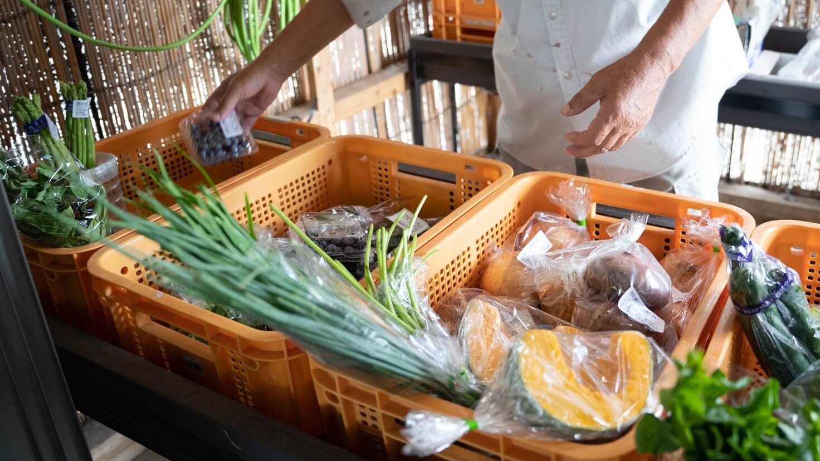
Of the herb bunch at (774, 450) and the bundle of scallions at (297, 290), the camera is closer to the herb bunch.
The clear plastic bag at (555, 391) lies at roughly 903 mm from the camera.
